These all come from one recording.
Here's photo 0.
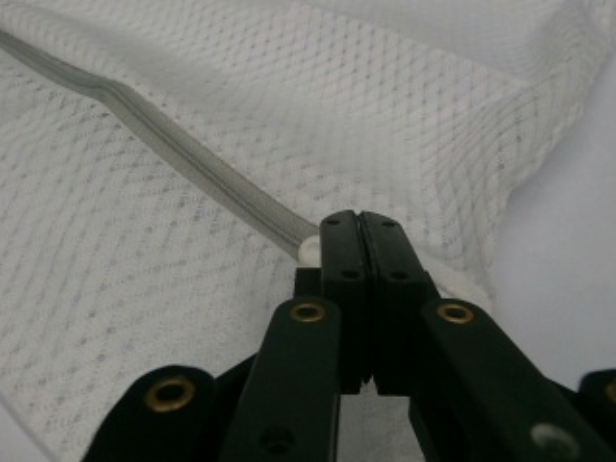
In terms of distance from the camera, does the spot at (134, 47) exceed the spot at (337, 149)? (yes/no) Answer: yes
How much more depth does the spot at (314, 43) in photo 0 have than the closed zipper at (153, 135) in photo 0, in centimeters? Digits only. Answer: 3.9
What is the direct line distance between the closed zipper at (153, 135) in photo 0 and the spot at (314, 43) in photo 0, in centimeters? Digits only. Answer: 8.9
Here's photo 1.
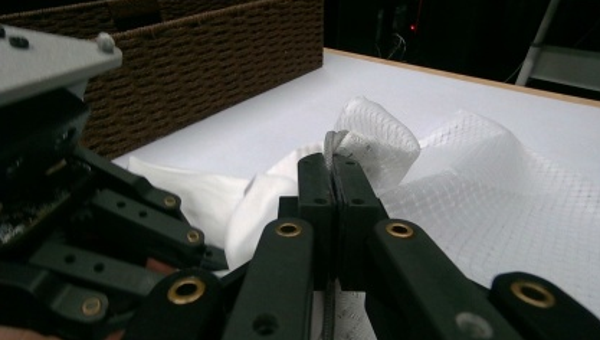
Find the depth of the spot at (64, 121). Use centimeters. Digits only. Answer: 10.2
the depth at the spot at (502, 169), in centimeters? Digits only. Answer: 26.8
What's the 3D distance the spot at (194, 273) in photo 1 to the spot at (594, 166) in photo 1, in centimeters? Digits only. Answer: 36.5
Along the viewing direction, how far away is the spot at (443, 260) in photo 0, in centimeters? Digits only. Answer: 11.3
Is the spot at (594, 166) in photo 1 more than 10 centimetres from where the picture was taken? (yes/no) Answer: yes
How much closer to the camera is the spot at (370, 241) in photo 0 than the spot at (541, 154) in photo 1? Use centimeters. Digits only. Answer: 20.4
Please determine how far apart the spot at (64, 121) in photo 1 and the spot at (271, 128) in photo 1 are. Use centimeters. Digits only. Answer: 27.7
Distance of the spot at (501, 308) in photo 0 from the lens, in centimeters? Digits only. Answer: 12.0
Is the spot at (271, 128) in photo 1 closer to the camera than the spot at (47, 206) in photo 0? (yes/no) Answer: no
